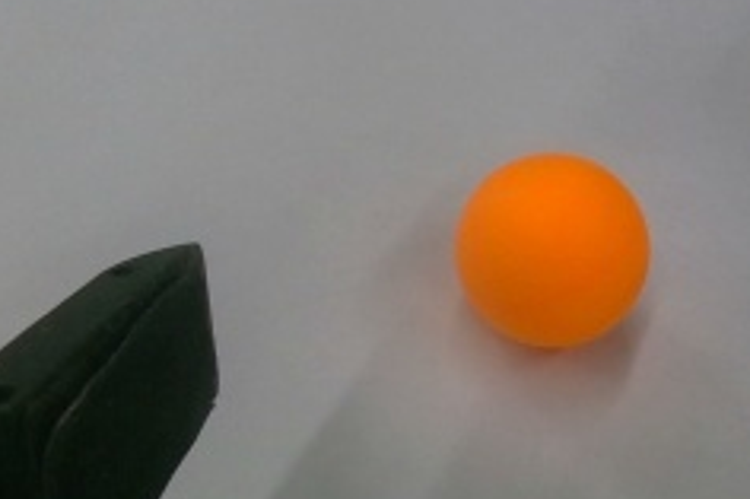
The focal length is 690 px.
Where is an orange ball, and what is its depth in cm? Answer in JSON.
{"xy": [551, 243], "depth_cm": 12.7}
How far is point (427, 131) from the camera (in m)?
0.200
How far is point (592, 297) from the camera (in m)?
0.130
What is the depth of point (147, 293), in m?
0.076
